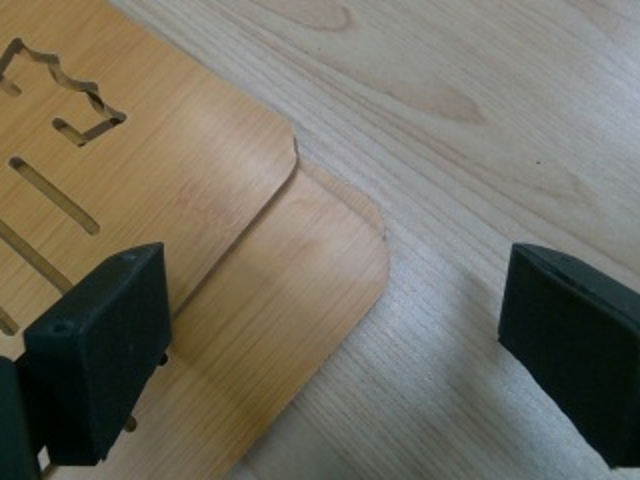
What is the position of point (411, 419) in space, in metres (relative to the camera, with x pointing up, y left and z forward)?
(-0.043, -0.021, 0.104)

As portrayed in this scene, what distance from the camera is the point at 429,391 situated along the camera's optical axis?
0.11 m

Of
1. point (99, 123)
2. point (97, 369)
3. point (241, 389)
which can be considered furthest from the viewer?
point (99, 123)

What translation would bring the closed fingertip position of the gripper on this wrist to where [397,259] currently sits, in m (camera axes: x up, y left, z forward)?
(0.001, -0.017, 0.003)

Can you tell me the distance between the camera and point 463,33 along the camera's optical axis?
0.14 meters

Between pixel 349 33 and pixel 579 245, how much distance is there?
0.09 m

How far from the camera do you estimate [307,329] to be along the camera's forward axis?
0.10 meters

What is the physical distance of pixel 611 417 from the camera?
0.215 feet

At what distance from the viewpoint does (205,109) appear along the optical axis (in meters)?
0.12

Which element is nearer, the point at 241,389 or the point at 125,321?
the point at 125,321

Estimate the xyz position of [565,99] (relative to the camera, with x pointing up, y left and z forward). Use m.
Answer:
(0.041, -0.071, 0.129)

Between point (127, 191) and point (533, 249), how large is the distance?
98 mm

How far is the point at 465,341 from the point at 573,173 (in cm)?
5.6

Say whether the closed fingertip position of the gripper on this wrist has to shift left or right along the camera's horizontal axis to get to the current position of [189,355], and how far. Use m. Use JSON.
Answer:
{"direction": "left", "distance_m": 0.034}

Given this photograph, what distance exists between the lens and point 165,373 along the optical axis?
100mm

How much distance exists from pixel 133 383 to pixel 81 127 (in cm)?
8.2

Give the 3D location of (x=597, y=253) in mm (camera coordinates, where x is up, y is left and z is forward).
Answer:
(-3, -72, 116)

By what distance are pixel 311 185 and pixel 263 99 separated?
36 millimetres

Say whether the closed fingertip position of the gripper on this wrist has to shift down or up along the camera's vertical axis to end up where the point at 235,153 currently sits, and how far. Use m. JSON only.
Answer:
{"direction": "up", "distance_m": 0.030}

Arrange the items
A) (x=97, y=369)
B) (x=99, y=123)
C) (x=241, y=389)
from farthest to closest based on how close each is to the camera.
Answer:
(x=99, y=123), (x=241, y=389), (x=97, y=369)

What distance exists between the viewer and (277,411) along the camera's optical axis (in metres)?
0.10

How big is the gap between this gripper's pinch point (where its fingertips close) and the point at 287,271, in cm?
1.3

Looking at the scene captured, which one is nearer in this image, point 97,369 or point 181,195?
point 97,369

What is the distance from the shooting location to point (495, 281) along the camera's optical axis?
114 millimetres

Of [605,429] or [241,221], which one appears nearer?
[605,429]

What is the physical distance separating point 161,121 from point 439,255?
84 mm

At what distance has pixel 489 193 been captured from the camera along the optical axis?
4.75 inches
